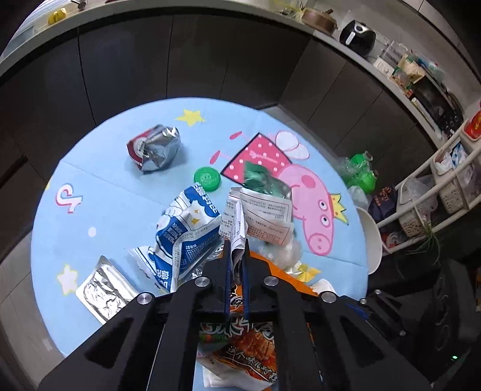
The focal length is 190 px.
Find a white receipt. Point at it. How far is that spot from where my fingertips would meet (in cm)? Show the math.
Where the fingertips would meet: pixel (235, 250), depth ≈ 13.1 cm
White receipt: pixel (268, 215), depth ≈ 16.0 cm
Forward = object depth − fingertip depth = 16.0 − 13.1 = 2.9 cm
Right of the fingertips ≈ 2.8 cm
Down from the fingertips ≈ -2.4 cm
Straight-line distance = √(forward² + right² + down²) = √(2.9² + 2.8² + (-2.4)²) = 4.7 cm
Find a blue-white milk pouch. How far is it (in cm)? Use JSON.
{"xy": [188, 227], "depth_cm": 16.6}
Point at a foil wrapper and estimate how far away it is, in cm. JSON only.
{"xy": [154, 148], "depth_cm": 21.9}
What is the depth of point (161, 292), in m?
0.176
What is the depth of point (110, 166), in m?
0.226
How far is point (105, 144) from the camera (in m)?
0.239
